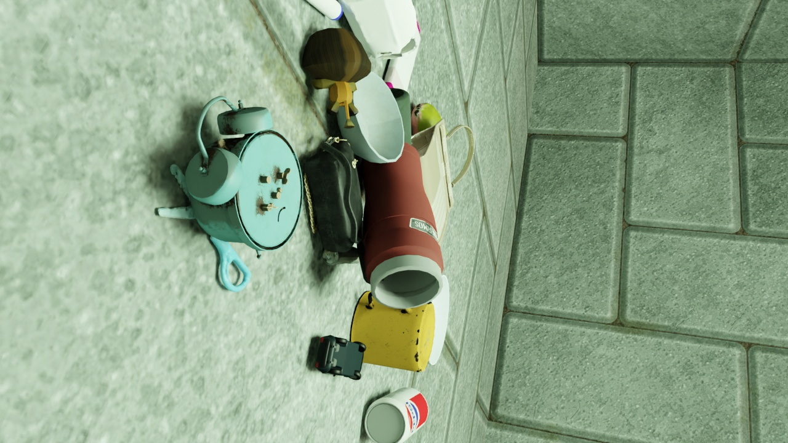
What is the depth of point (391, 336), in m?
0.716
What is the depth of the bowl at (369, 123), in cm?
64.6
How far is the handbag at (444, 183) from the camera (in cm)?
90.3
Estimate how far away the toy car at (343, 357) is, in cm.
66.4
